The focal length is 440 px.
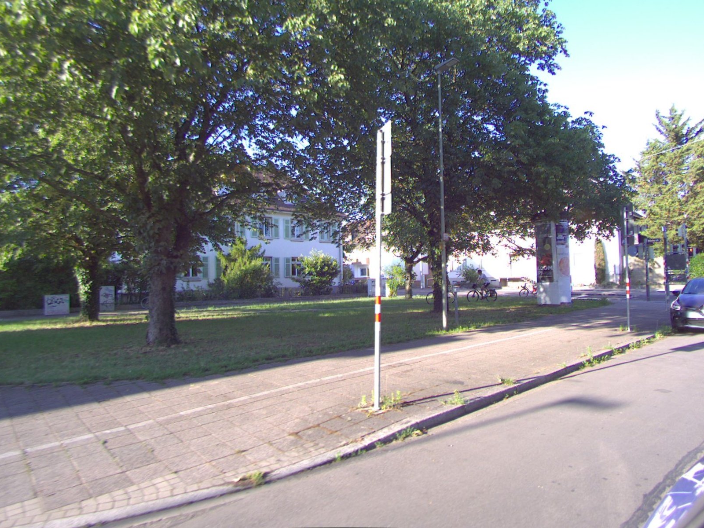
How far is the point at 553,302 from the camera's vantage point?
1859cm

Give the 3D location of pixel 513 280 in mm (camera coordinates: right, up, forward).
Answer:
(19832, -2018, 54215)

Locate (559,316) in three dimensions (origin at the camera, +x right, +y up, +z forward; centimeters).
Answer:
(690, -168, 1466)

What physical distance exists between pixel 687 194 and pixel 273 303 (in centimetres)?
4151

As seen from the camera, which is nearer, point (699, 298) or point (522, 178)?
point (699, 298)

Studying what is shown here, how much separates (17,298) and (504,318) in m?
24.5

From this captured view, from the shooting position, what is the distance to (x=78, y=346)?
390 inches

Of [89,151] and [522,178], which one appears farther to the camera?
[522,178]

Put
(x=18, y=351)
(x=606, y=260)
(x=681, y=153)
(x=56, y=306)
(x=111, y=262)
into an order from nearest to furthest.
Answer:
(x=18, y=351), (x=111, y=262), (x=56, y=306), (x=681, y=153), (x=606, y=260)

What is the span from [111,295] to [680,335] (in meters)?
26.8

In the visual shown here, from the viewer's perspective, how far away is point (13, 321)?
18859mm

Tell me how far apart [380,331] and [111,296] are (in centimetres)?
2101

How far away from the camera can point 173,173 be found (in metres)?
8.49

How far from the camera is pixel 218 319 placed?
1700 cm

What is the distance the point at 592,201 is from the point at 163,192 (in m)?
19.0

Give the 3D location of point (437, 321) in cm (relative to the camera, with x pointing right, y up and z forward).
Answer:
(261, -169, 1347)

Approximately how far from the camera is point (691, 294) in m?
11.8

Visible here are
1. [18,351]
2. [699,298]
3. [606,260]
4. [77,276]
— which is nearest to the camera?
[18,351]

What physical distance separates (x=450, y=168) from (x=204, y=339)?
1078 centimetres

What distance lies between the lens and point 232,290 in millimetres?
32243

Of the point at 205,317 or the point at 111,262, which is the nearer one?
the point at 205,317

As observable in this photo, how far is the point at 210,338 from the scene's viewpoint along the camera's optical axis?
1103 centimetres

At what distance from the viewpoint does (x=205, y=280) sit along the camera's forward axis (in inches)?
1332
